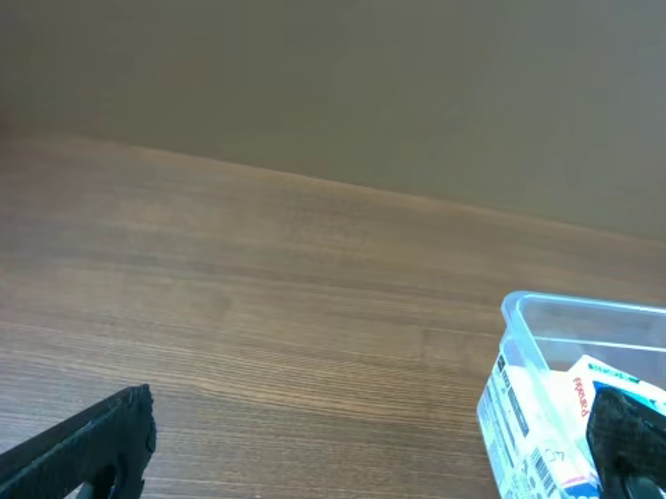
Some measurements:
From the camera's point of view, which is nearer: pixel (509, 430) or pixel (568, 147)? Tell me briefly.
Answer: Pixel (509, 430) is in front.
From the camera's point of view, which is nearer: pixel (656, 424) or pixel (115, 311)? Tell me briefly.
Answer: Pixel (656, 424) is in front.
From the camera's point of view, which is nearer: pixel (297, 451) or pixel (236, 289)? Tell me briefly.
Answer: Pixel (297, 451) is in front.
